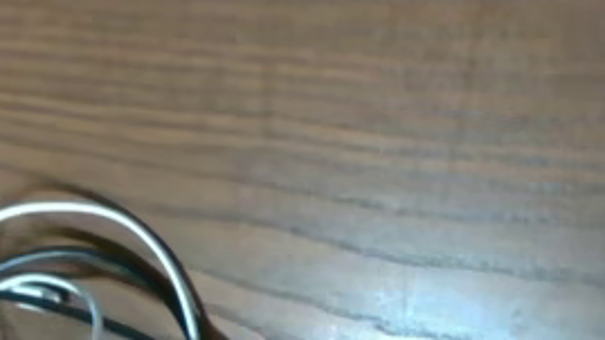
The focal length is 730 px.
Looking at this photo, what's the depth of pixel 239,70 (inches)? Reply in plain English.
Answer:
Pixel 239,70 is at a depth of 10 inches.
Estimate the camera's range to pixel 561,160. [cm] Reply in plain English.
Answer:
The camera is separated from pixel 561,160 by 21 centimeters.
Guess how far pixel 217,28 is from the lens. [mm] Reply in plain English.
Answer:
Pixel 217,28 lies at roughly 257 millimeters from the camera.
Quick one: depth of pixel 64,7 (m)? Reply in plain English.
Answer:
Looking through the camera, pixel 64,7 is about 0.28 meters away.
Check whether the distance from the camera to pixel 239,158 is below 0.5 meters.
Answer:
Yes
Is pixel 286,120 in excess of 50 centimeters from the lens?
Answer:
No
